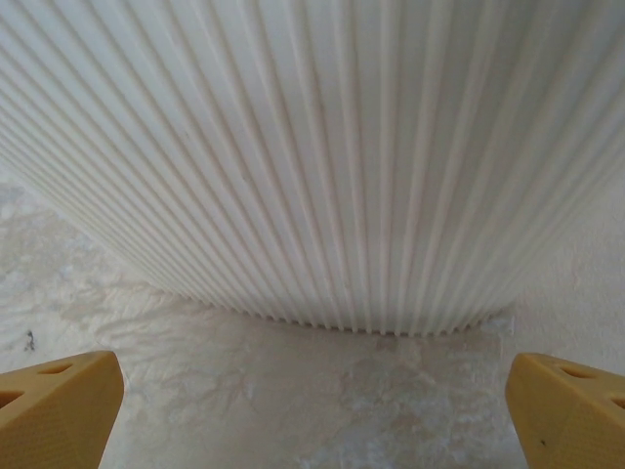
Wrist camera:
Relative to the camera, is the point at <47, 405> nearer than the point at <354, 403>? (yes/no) yes
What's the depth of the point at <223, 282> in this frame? 134 mm
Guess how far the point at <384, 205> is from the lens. 82 mm
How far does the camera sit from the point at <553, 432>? 77 mm
